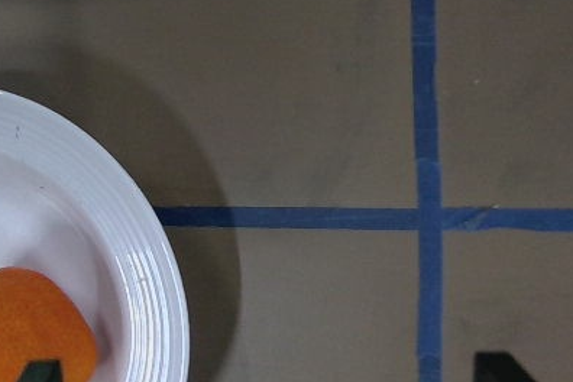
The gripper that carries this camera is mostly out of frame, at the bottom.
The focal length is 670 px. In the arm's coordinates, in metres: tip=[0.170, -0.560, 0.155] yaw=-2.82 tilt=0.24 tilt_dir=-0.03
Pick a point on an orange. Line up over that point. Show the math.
Orange: pixel (13, 317)
Going straight down, the gripper lands at: (316, 244)
Gap right in the image ~ -0.125 m
Gap up in the image ~ -0.025 m
Image right, in the arm's axes = (cos(yaw), sin(yaw)) = (cos(-2.82), sin(-2.82)) = (-0.949, -0.316)
Image up, in the arm's axes = (-sin(yaw), cos(yaw)) = (0.316, -0.949)
Move = gap right * image right + gap up * image up = -0.125 * (-0.949, -0.316) + (-0.025) * (0.316, -0.949) = (0.111, 0.063) m
Target = tip + move = (0.170, -0.560) + (0.111, 0.063) = (0.281, -0.497) m
Length of the move = sqrt(0.111**2 + 0.063**2) = 0.128 m
Lined up before moving (within 0.02 m)? 0.128 >= 0.02, so no
